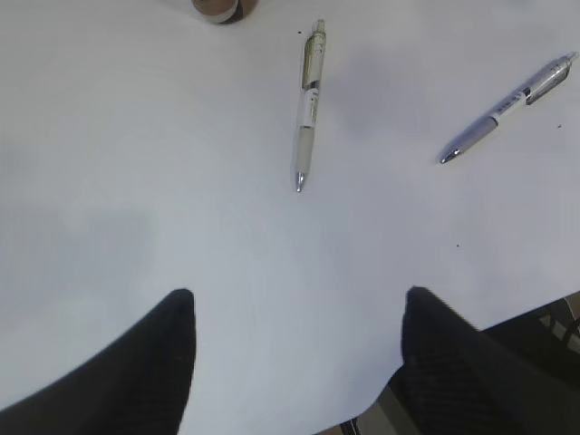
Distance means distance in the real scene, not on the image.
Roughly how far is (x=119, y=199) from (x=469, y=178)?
293 millimetres

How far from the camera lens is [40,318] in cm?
36.6

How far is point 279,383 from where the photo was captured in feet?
1.17

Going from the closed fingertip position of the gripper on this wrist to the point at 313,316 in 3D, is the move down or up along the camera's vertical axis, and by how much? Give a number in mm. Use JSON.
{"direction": "down", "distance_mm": 61}

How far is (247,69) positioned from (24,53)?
0.640ft

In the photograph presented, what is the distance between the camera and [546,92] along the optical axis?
37.8cm

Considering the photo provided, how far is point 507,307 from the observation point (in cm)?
36.1

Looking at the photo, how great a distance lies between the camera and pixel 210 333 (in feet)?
1.19

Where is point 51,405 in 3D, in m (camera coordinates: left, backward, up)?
(0.037, -0.069, -0.031)

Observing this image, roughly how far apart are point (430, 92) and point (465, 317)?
188mm

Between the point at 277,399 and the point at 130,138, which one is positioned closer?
the point at 277,399

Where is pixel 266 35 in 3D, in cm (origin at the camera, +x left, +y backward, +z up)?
(2.1, -38.8, 14.5)

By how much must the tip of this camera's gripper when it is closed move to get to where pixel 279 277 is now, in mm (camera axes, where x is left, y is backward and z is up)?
(11, -245, -30)

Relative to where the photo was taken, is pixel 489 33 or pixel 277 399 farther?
pixel 489 33

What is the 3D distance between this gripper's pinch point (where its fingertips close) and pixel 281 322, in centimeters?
25.0

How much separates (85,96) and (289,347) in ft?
0.89

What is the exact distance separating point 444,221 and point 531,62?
0.510 feet

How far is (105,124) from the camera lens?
382 millimetres

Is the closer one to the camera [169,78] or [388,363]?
[388,363]

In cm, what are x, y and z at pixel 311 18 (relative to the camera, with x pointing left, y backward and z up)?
(-1.8, -38.9, 16.0)

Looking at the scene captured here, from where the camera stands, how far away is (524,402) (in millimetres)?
69

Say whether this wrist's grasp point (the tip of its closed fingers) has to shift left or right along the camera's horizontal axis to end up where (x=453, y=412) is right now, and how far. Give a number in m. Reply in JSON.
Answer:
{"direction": "right", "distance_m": 0.029}

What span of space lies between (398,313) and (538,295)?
0.372 feet

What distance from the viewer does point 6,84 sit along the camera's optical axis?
1.271 ft

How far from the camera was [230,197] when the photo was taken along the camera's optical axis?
37.4cm
